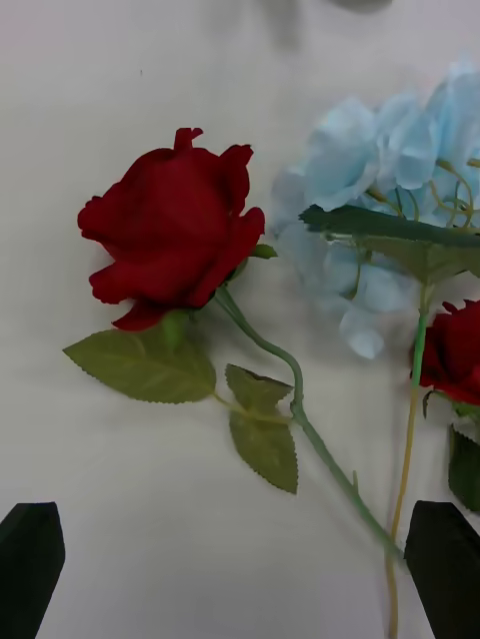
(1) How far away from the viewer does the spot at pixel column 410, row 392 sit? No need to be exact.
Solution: about 26 cm
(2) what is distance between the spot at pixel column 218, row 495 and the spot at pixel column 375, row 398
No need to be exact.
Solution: about 11 cm
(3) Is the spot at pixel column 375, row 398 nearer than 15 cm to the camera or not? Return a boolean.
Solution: false
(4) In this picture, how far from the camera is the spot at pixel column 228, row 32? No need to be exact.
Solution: about 23 cm
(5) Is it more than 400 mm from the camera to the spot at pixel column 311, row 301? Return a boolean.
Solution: false
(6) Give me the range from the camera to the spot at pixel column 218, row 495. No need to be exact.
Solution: about 21 cm
